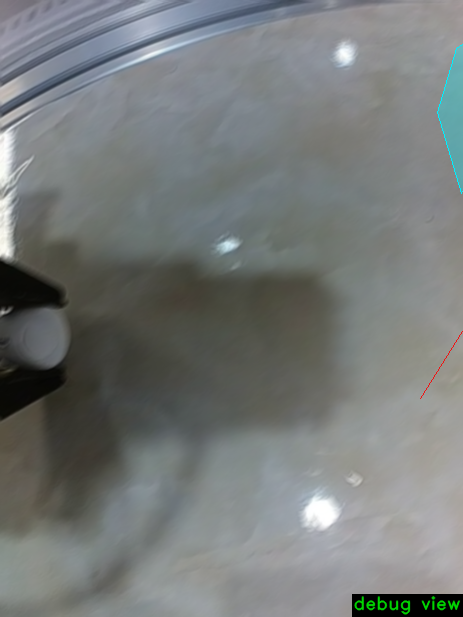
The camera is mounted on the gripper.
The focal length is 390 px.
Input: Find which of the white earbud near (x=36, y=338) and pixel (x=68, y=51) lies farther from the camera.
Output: pixel (x=68, y=51)
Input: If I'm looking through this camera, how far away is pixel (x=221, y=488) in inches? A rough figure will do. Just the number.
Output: 3
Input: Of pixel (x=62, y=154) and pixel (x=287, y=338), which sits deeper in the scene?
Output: pixel (x=62, y=154)
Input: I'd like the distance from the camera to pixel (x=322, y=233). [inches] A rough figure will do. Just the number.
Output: 4
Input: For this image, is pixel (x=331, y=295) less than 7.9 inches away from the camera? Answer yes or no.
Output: yes
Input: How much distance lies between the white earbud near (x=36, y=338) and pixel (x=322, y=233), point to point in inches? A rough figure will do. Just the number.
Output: 3
